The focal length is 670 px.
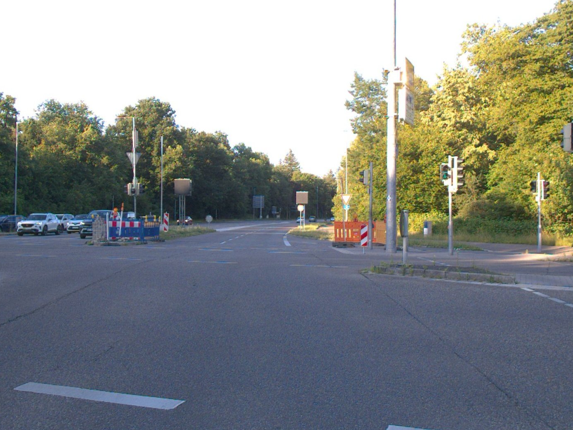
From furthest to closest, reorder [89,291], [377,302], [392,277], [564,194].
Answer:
[564,194]
[392,277]
[89,291]
[377,302]

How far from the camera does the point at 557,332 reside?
26.6 ft

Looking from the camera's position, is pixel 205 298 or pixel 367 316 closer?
pixel 367 316

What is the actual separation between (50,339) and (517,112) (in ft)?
146

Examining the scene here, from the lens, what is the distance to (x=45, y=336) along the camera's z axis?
25.5ft

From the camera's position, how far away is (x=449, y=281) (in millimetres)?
13521

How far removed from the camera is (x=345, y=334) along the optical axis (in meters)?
7.83

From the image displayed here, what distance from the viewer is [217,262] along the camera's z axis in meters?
18.3

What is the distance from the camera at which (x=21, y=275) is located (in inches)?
557

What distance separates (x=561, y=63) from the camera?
4496cm

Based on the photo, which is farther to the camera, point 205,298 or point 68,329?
point 205,298

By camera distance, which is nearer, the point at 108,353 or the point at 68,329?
the point at 108,353

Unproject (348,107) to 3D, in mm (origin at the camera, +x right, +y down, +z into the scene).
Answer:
(6647, -11023, 71156)

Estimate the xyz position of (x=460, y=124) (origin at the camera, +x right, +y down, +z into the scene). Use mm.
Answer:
(14751, -7354, 56670)

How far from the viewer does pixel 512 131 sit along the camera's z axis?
174 ft

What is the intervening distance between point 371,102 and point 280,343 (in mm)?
65487

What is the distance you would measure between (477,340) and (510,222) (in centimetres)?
3376

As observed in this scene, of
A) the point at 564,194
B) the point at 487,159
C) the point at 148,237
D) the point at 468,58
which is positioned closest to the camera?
the point at 148,237

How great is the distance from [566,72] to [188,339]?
4386 cm

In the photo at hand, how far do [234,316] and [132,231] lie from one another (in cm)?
2642

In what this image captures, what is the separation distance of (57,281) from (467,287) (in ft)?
26.1

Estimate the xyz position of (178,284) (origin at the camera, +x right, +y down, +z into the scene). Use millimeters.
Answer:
(-2069, 1266, 12753)

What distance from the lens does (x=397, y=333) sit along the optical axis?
7.91 m
